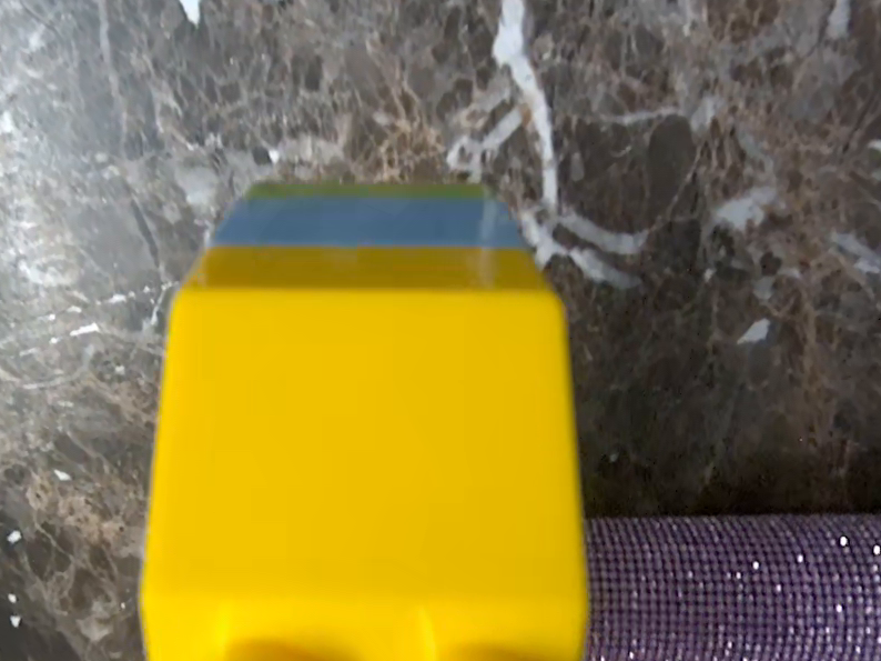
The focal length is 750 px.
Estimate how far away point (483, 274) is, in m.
0.060
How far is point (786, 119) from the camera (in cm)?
18.1
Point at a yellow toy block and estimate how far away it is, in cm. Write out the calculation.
Location: (361, 560)
Opposite edges: (150, 497), (579, 502)
Size in the image = √((579 - 150)² + (502 - 497)²) = 429 px
Real size ≈ 3.0 cm
Distance = focal length · real size / size in the image = 750 · 3.0 / 429 = 5.2 cm
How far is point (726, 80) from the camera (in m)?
0.179
